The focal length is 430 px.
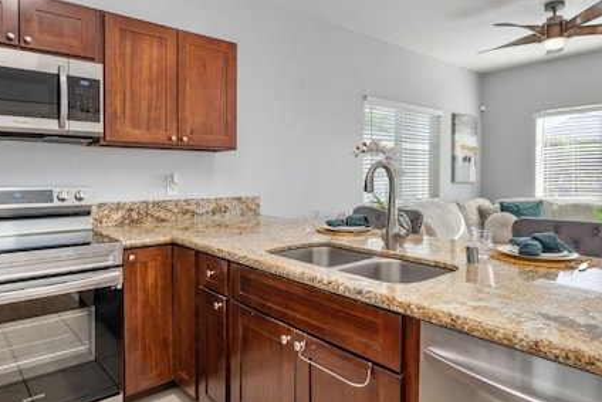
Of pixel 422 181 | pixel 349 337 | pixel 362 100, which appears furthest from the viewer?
pixel 422 181

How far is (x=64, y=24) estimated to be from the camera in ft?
7.15

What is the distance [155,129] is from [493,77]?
16.6 ft

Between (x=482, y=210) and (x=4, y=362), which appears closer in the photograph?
(x=4, y=362)

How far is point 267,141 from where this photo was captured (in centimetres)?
354

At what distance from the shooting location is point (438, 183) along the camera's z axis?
539 centimetres

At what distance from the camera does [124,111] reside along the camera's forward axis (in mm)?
2377

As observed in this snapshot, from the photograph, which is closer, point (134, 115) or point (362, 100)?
point (134, 115)

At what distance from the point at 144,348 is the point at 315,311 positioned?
122cm

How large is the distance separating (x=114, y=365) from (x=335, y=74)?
3.16m

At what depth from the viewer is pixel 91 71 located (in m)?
2.21

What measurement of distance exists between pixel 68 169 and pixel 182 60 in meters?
0.94

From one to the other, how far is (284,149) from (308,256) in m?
1.82

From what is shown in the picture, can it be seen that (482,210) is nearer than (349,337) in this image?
No

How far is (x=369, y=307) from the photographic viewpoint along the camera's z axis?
1187 millimetres

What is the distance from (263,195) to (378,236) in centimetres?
148

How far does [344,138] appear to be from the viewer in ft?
13.8

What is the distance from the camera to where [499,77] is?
5.98 meters

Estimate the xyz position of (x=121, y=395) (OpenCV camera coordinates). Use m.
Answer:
(-0.89, 0.96, 2.03)

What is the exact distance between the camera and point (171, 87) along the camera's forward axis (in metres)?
2.58

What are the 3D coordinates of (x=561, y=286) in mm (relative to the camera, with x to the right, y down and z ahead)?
(751, 249, 1257)

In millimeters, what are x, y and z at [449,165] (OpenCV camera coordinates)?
(1859, -432, 5538)

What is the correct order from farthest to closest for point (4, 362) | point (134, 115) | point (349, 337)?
point (134, 115) → point (4, 362) → point (349, 337)
